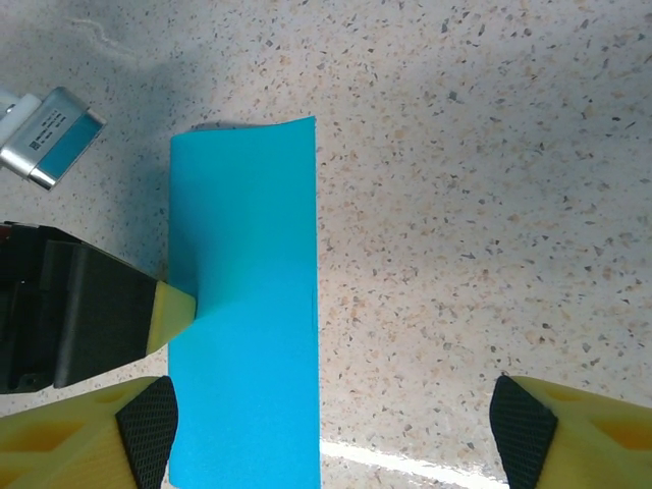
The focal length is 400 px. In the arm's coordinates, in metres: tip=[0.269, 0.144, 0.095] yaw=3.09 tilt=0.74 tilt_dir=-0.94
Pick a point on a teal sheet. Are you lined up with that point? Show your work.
Teal sheet: pixel (242, 183)
Where the gripper would land if lowered straight down: (434, 345)
Offset right in the picture ≈ -0.104 m
Offset up in the picture ≈ 0.084 m
Picture right, in the arm's axes = (cos(yaw), sin(yaw)) = (cos(3.09), sin(3.09)) = (-0.999, 0.052)
Picture up, in the arm's axes = (-sin(yaw), cos(yaw)) = (-0.052, -0.999)
Move = offset right · picture right + offset up · picture up = -0.104 · (-0.999, 0.052) + 0.084 · (-0.052, -0.999) = (0.100, -0.089) m
New position = tip + move = (0.269, 0.144) + (0.100, -0.089) = (0.369, 0.055) m
Length of the move = √(0.100² + (-0.089)²) = 0.134 m
Lined up (within 0.02 m)? 0.134 ≥ 0.02, so no
